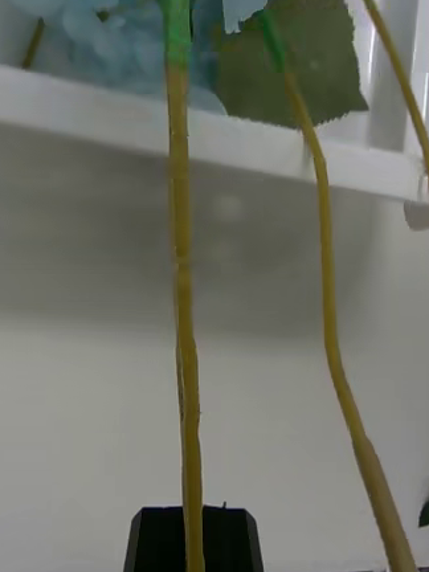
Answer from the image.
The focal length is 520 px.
Input: what depth is point 229,401 at
Output: Approximately 0.287m.
Input: Verify: point 231,368 has smaller depth from the camera than point 286,134. Return a boolean.
Output: false
Input: Is it more than 0.1m from the camera to point 101,176? Return a boolean.
Output: true
Input: Given 0.12m, is point 103,232 nearer the camera than that? Return a boolean.
Output: false
Input: Find the distance between point 286,134 and point 229,401.
Output: Estimated: 0.165m.
